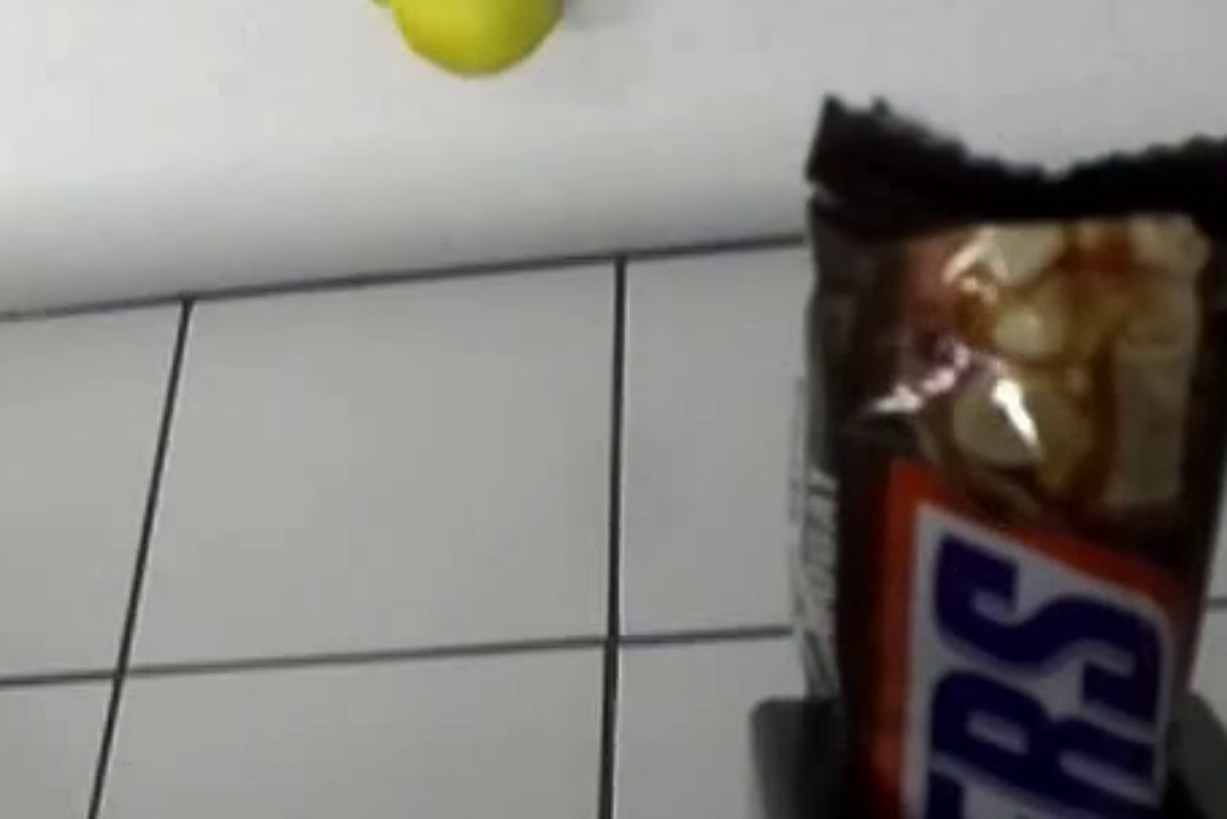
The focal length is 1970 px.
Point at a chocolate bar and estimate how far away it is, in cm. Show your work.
Pixel: (1033, 301)
Edges: (808, 667), (1183, 699)
Span in pixels = √((1183 − 808)² + (699 − 667)²) = 376 px
Actual span ≈ 2.8 cm
Distance from the camera = focal length × actual span ÷ span in pixels = 1970 × 2.8 ÷ 376 = 14.7 cm
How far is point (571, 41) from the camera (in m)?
0.779
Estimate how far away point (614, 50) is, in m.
0.781
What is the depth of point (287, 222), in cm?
86.9
